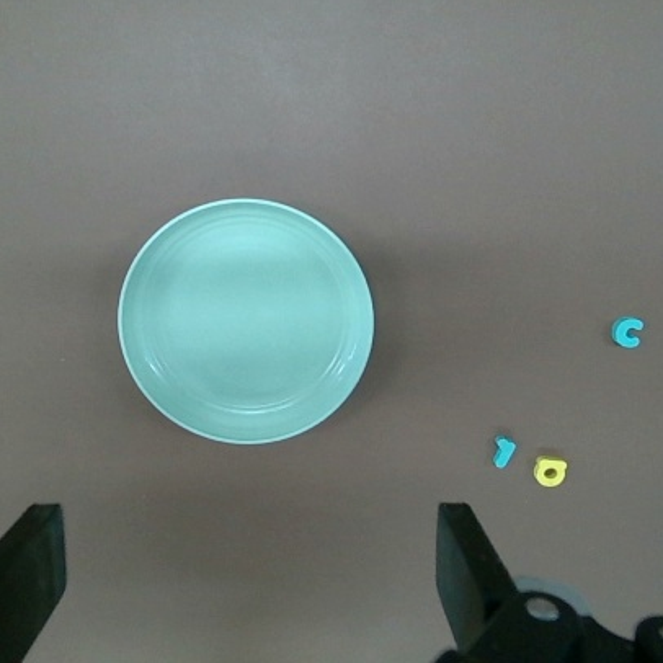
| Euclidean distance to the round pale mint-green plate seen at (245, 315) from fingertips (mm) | 349 |
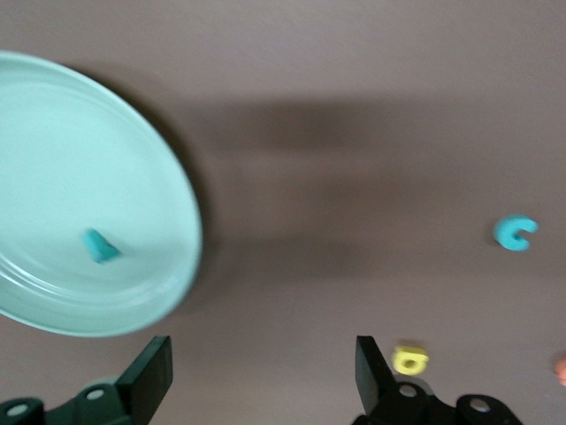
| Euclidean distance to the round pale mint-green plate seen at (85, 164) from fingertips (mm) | 169 |
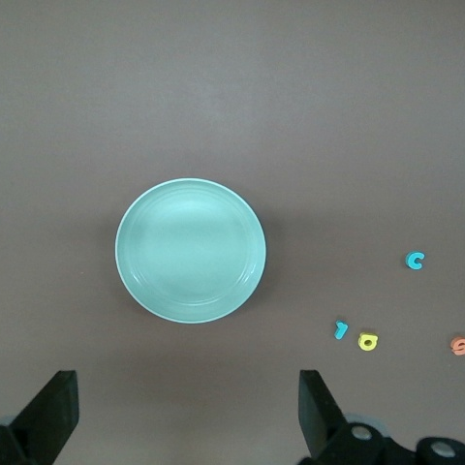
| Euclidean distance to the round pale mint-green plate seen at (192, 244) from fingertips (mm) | 353 |
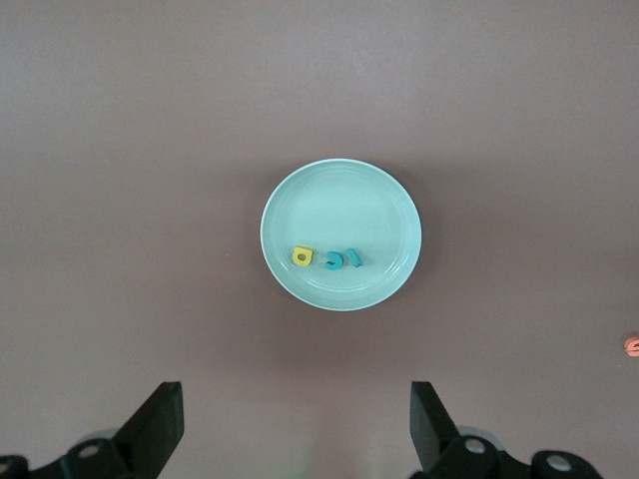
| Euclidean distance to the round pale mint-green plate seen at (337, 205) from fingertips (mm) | 339 |
